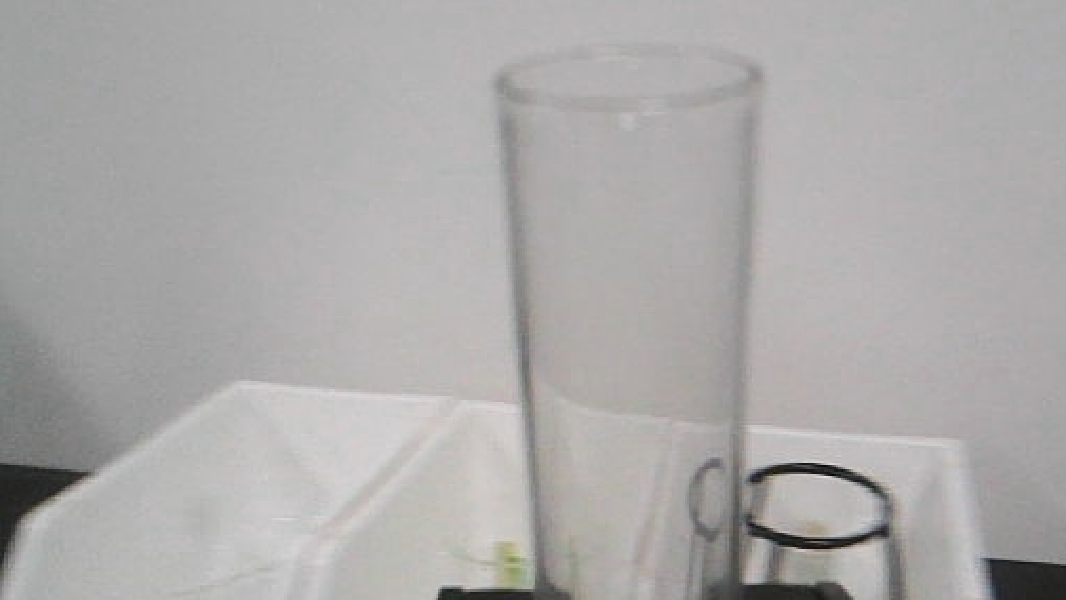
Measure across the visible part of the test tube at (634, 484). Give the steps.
Real size ≈ 2.0 cm
Endpoints: (527, 484), (740, 484)
Size in the image = 740 − 527 = 213 px
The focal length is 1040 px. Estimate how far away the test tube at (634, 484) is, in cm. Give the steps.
Depth = focal length × real size / size in the image = 1040 × 2.0 / 213 = 9.8 cm
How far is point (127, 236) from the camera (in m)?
0.731
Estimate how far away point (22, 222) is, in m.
0.743
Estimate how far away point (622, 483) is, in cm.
9.3
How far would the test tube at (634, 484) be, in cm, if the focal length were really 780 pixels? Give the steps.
Depth = focal length × real size / size in the image = 780 × 2.0 / 213 = 7.3 cm
